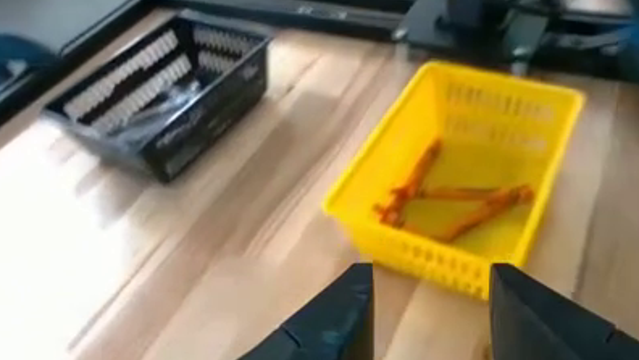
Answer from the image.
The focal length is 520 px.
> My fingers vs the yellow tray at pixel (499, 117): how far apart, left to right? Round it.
The off-center distance of the yellow tray at pixel (499, 117) from the gripper centerline is 7 cm right.
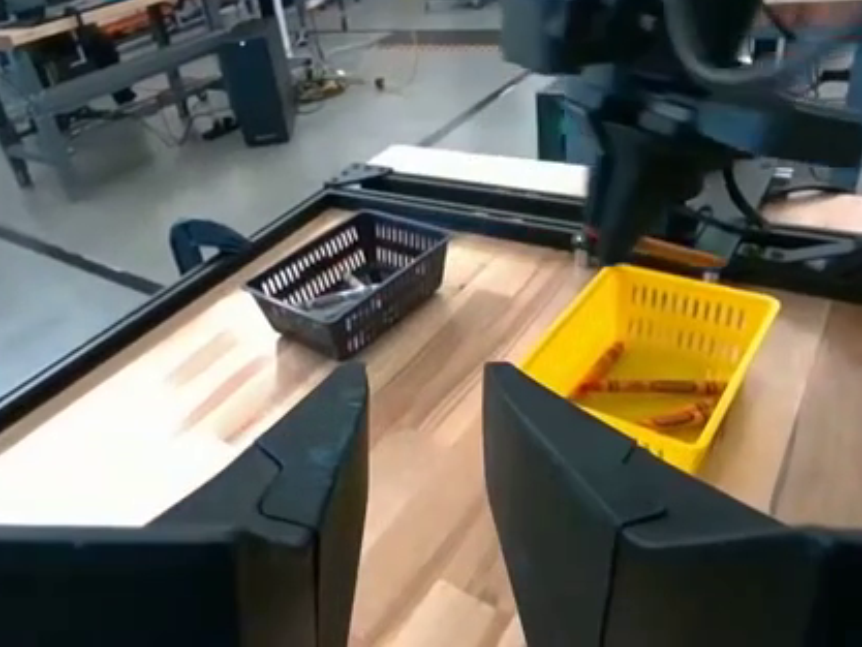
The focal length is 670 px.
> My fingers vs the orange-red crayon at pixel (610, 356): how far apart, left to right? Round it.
The off-center distance of the orange-red crayon at pixel (610, 356) from the gripper centerline is 16 cm right.
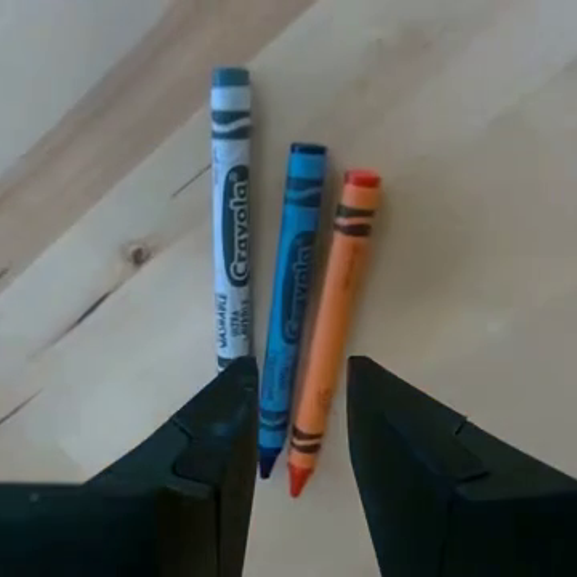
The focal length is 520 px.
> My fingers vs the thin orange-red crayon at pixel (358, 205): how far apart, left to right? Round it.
The off-center distance of the thin orange-red crayon at pixel (358, 205) from the gripper centerline is 1 cm right.
